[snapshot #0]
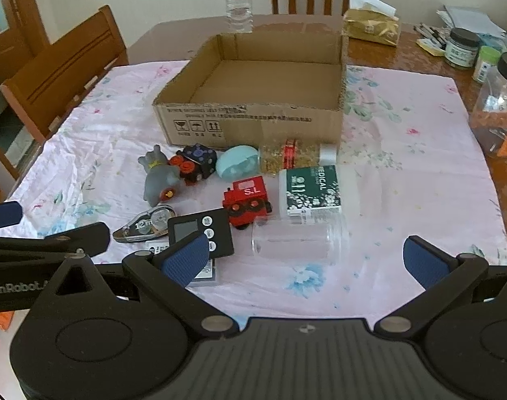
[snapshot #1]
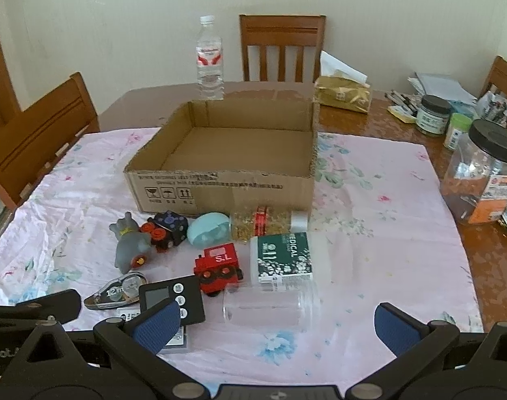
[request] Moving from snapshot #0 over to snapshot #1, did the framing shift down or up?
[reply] up
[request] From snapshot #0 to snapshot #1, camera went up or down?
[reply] up
